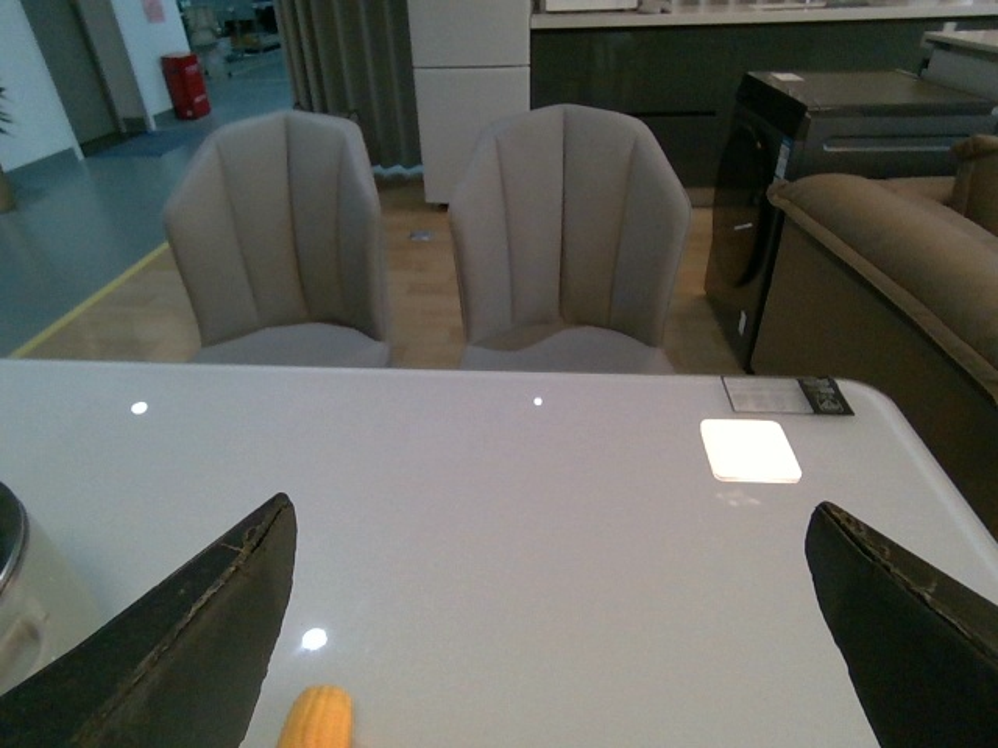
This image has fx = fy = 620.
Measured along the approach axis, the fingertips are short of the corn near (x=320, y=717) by fifteen centimetres.
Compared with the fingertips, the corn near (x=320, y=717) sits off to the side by twelve centimetres to the left.
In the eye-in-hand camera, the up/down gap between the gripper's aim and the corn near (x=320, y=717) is thirty centimetres down.
